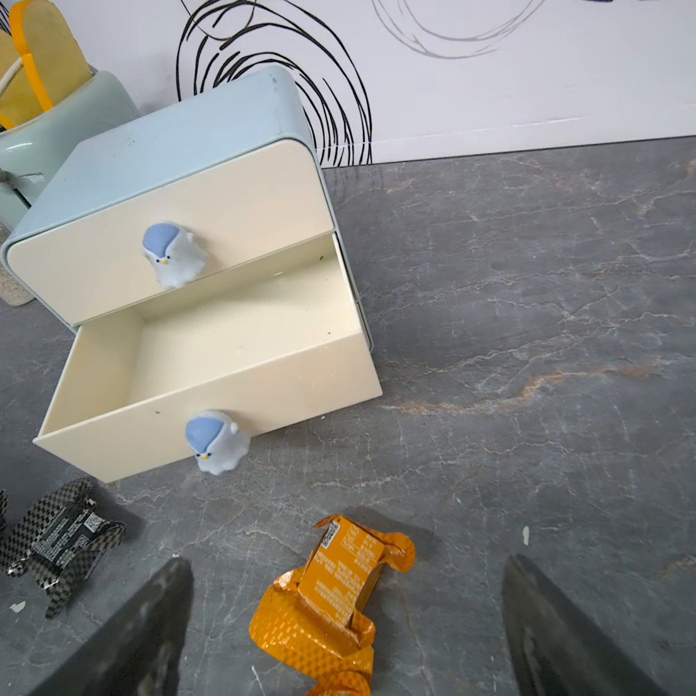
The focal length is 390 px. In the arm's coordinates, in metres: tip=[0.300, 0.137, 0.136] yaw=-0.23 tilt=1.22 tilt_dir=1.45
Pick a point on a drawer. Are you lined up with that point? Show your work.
Drawer: pixel (250, 344)
Where the gripper would land if lowered straight down: (429, 648)
Gap right in the picture ~ -0.091 m
Gap up in the picture ~ 0.152 m
Picture right, in the arm's axes = (cos(yaw), sin(yaw)) = (cos(-0.23), sin(-0.23)) = (0.974, -0.228)
Picture up, in the arm's axes = (-sin(yaw), cos(yaw)) = (0.228, 0.974)
Move = gap right * picture right + gap up * picture up = -0.091 * (0.974, -0.228) + 0.152 * (0.228, 0.974) = (-0.054, 0.169) m
New position = tip + move = (0.300, 0.137) + (-0.054, 0.169) = (0.246, 0.306) m
Distance to move = sqrt((-0.054)**2 + 0.169**2) = 0.177 m
Lined up (within 0.02 m)? 0.177 >= 0.02, so no
